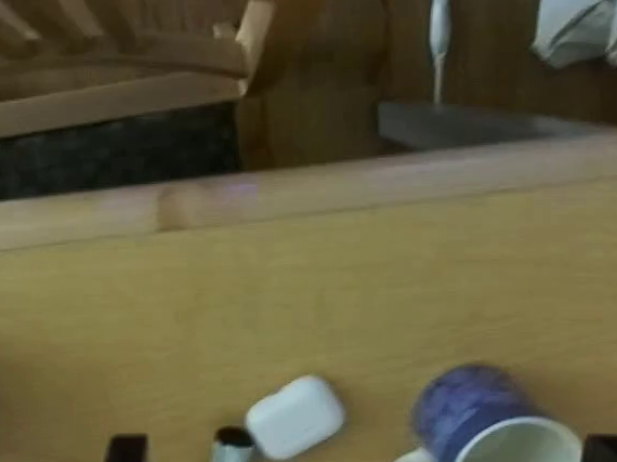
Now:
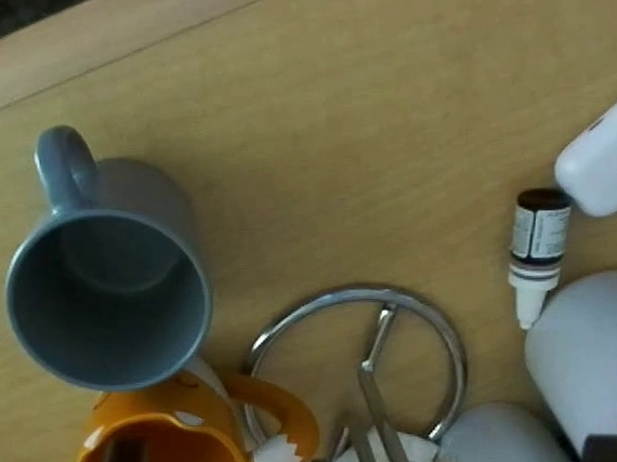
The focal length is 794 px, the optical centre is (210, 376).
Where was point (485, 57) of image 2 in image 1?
[201, 326]
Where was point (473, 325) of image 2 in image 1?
out of view
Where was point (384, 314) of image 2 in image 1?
out of view
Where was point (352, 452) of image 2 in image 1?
out of view
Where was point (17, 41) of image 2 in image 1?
out of view
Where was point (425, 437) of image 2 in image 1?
out of view
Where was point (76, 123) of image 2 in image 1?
out of view
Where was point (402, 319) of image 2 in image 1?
out of view
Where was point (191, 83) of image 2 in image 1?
out of view
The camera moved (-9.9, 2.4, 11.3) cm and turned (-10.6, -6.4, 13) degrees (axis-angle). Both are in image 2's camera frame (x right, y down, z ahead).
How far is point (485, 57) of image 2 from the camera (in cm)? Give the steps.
Same point in image 1: (201, 326)
Lens distortion: small
With the camera's turn undone = (201, 326) rotated by (10.6, 6.4, -13) degrees = (262, 169)
Parallax in x = 262 - 485 = -223 px
Pixels from centre = 262 - 210 = 52 px
Depth = (focal length * move right - pixels from centre * move ahead) / parallax = (794 * (-9.9) - 52 * 11.3) / (-223) = (-7860.6 - 587.6) / (-223) = -8448.2 / (-223) = 37.9 cm
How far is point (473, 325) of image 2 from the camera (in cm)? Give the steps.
Same point in image 1: out of view, so can't triangulate
Depth by eye: about 46.2 cm
